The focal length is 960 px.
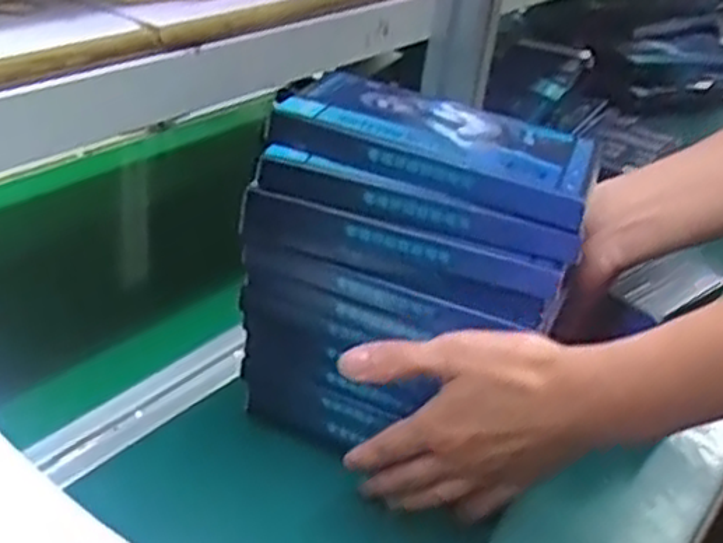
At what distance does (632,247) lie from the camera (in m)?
0.562

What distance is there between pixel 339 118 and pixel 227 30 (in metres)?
0.104

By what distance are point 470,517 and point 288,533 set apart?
12.9 cm

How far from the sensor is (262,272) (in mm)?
518

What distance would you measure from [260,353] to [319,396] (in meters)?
0.042

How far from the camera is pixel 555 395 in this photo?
0.427m

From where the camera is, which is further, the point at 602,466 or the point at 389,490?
the point at 602,466

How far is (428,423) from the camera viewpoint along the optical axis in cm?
47.6

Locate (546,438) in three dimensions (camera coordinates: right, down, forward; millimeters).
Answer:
(87, 79, 452)

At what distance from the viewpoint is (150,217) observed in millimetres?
1011

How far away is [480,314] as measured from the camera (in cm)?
48.1

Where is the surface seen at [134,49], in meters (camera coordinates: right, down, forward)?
(-0.118, -0.115, 0.498)

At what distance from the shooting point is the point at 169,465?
620 millimetres

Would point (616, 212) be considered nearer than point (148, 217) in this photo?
Yes

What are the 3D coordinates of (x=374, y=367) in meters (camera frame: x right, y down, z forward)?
(0.006, 0.047, 0.469)

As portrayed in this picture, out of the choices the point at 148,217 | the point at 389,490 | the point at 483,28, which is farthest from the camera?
the point at 148,217

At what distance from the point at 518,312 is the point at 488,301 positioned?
16 millimetres

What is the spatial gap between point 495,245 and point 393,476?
0.140 meters

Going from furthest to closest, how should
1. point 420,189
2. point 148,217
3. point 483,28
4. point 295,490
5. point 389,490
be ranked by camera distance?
point 148,217
point 483,28
point 295,490
point 389,490
point 420,189

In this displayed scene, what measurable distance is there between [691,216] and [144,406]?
13.79 inches

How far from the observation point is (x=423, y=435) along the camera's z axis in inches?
18.93

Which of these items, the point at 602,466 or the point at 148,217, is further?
the point at 148,217

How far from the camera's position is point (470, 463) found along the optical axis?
47.7 cm
